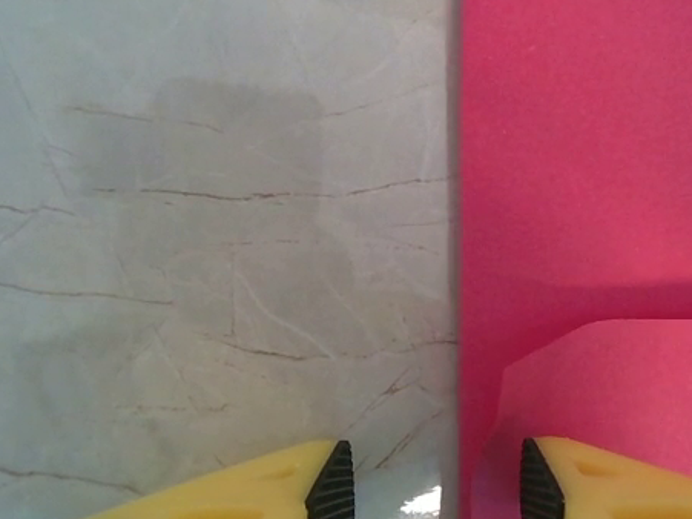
To be level with the paper near 685,115, the gripper must still advance 3 cm.
Depth aside, aligning with the paper near 685,115 needs a move of 4 cm to the right and 5 cm up.
